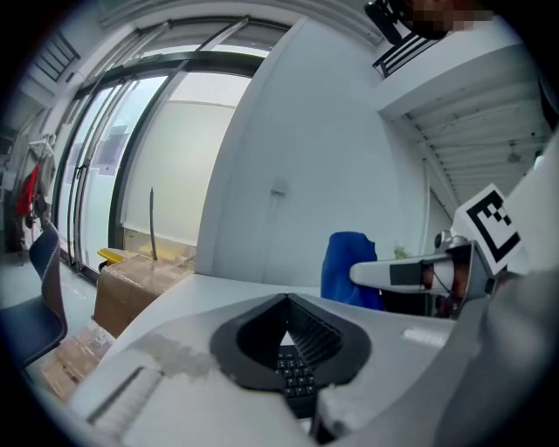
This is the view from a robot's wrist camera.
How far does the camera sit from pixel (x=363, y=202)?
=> 89.1 cm.
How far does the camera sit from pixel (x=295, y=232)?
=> 76.4 cm.
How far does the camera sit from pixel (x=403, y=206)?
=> 105.7 cm.
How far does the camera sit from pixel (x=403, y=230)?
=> 107.9 cm.
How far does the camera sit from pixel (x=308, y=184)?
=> 76.9 cm.
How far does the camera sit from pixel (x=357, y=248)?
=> 14.7 cm.
